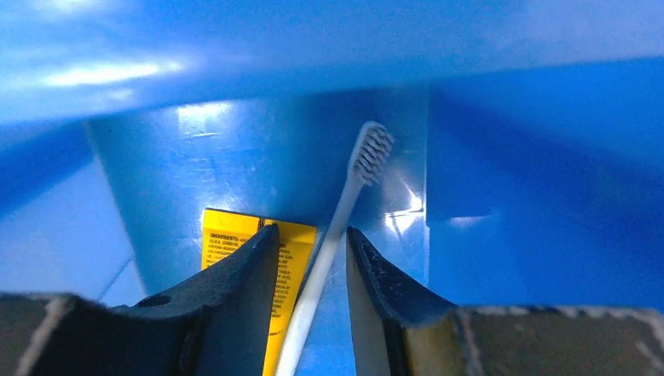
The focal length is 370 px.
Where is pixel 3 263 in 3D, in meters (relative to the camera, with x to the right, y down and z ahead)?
(-0.098, 0.022, 0.107)

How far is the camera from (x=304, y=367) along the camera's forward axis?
188mm

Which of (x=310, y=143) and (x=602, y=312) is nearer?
(x=602, y=312)

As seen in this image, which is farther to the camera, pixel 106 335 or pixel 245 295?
pixel 245 295

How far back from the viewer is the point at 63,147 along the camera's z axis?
5.09 inches

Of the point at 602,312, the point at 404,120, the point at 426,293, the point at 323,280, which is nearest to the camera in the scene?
the point at 602,312

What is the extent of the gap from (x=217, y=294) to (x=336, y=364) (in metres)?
0.133

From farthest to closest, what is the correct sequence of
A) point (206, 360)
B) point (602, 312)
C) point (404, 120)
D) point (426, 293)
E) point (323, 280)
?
point (323, 280) > point (404, 120) > point (426, 293) > point (206, 360) > point (602, 312)

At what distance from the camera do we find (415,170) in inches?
6.02

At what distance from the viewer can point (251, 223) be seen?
0.509ft

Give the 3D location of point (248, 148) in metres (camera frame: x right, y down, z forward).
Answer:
(-0.033, -0.015, 0.144)

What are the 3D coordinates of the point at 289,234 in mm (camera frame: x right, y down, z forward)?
(-18, 20, 157)

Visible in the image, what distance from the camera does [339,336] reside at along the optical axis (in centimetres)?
18.2

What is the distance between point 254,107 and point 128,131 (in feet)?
0.160

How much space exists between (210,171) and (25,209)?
0.060 m

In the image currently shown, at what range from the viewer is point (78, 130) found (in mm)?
134

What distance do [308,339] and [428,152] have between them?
0.108 metres

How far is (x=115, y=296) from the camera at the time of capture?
147mm

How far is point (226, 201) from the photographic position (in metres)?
0.152

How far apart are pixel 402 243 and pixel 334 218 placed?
0.112ft

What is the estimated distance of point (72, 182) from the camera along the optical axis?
5.18 inches

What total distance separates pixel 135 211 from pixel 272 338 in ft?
0.278

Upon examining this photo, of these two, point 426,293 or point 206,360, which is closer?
point 206,360
